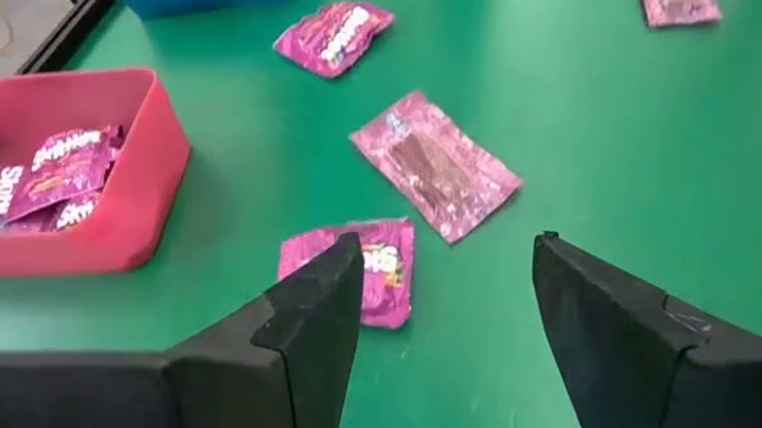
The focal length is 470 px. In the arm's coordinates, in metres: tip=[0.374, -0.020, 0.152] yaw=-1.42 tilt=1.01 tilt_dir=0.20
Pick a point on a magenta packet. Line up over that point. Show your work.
Magenta packet: at (324, 43)
Spot straight below the gripper: (456, 402)
Error right in the picture ≈ -0.092 m
Error up in the picture ≈ 0.272 m
Picture right, in the arm's axes = (cos(yaw), sin(yaw)) = (cos(-1.42), sin(-1.42)) = (0.150, -0.989)
Picture up, in the arm's axes = (-sin(yaw), cos(yaw)) = (0.989, 0.150)
Move = error right · picture right + error up · picture up = -0.092 · (0.150, -0.989) + 0.272 · (0.989, 0.150) = (0.255, 0.132) m
Target = tip + move = (0.374, -0.020) + (0.255, 0.132) = (0.629, 0.112) m
Length of the move = √(0.255² + 0.132²) = 0.287 m
Lined up before the move (within 0.02 m)? 0.287 ≥ 0.02, so no
